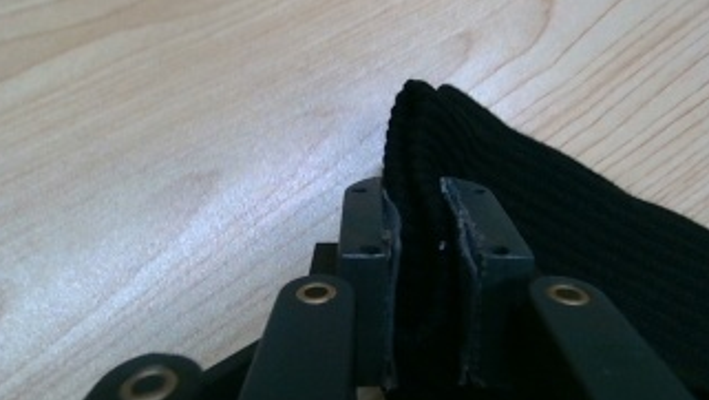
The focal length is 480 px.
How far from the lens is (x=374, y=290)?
0.08 metres

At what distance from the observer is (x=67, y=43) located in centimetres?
12.8

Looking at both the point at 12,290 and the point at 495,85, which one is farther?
the point at 495,85

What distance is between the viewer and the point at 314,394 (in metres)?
0.05

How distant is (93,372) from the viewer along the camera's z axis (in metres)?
0.10

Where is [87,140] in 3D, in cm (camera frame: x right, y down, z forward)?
(-6.6, -1.5, 11.9)

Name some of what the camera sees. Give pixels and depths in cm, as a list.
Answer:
- ribbed cuff (429, 133): 10.1 cm

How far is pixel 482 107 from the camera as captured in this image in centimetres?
11.9

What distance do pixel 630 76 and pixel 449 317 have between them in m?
0.10

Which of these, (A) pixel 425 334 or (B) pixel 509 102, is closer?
(A) pixel 425 334

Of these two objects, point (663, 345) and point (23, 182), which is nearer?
point (663, 345)

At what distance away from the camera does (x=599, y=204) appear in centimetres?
10.1

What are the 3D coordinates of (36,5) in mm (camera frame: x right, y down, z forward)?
(-87, -53, 131)

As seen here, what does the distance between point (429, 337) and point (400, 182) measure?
0.03 m

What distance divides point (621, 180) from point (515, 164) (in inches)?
1.70

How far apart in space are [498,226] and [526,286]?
0.01 meters

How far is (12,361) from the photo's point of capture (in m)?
0.10

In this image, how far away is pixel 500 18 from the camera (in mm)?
144
